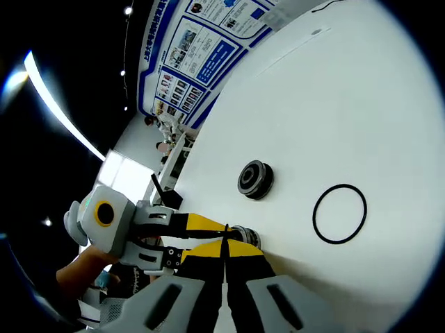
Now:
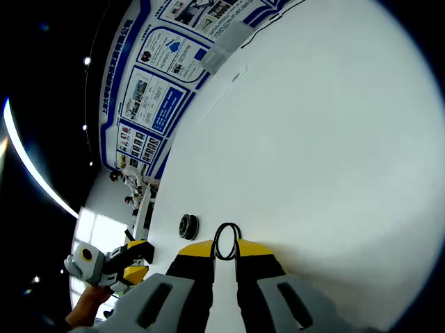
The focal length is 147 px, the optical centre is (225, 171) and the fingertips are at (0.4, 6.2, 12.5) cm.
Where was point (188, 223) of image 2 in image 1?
[262, 173]
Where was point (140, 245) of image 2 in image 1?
[165, 193]
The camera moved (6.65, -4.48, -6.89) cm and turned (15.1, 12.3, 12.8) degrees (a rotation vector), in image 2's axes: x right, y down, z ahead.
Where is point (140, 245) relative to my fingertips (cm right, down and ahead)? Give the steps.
Same point in image 1: (165, 193)
Lens distortion: too large to triangulate
Estimated depth: about 20.0 cm
Right of the camera: about -14.6 cm
Down from the camera: about 12.7 cm
From the fingertips = (right, down, depth) - fingertips = (-14.6, 12.7, 20.0) - (0.4, 6.2, 12.5) = (-15.0, 6.5, 7.5) cm
If I closed now, would that point be between the fingertips? no
